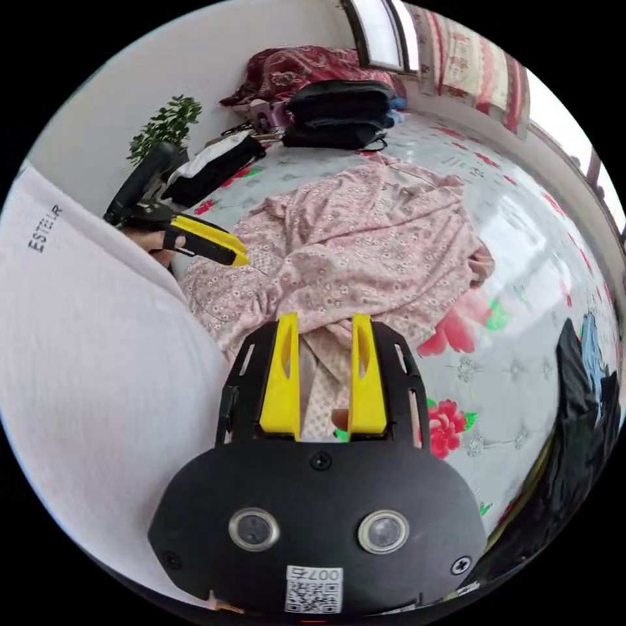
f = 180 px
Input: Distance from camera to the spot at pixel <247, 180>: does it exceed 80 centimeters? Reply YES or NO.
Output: NO
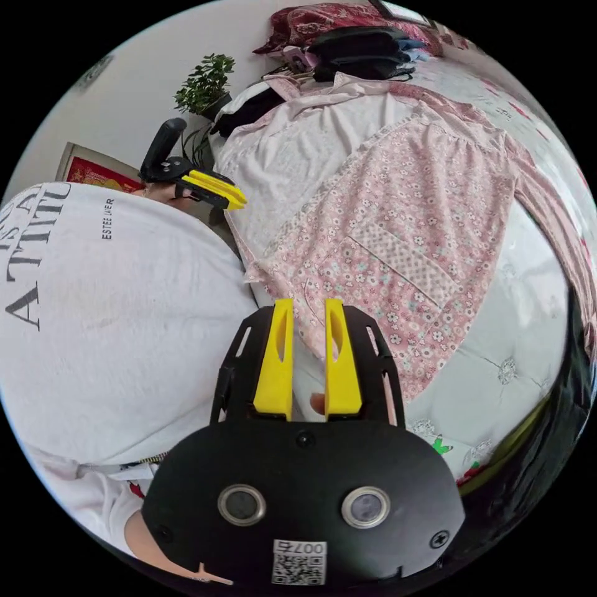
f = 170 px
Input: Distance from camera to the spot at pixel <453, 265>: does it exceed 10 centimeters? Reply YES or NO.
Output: YES
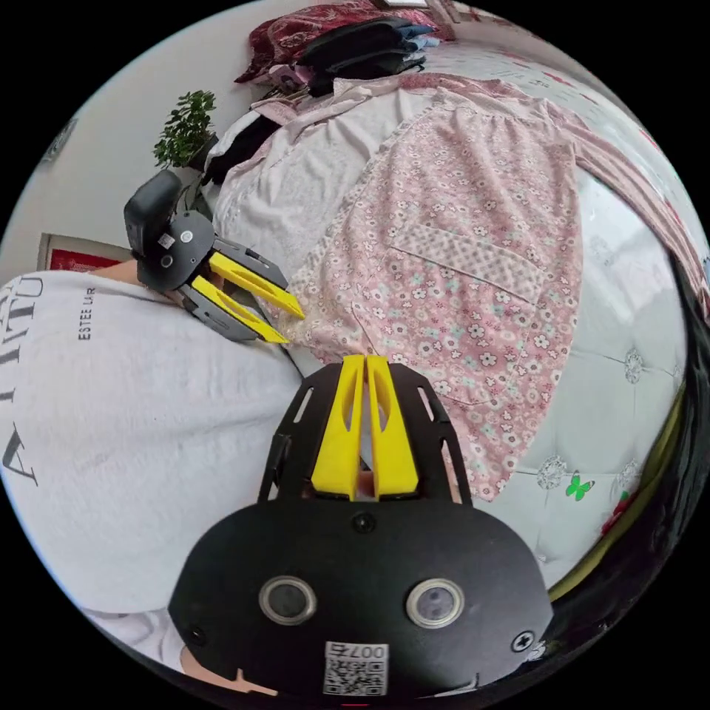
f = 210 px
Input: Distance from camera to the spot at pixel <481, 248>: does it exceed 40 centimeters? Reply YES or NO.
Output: NO
